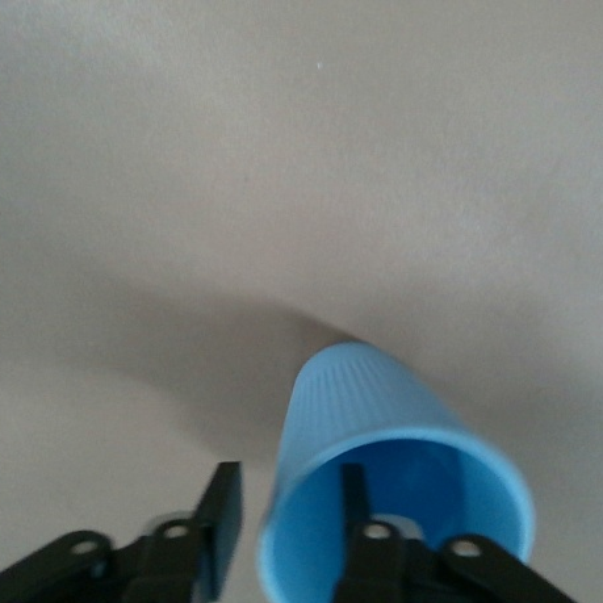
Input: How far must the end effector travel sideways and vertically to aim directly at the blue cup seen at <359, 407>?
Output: 22 mm to the right, 37 mm up
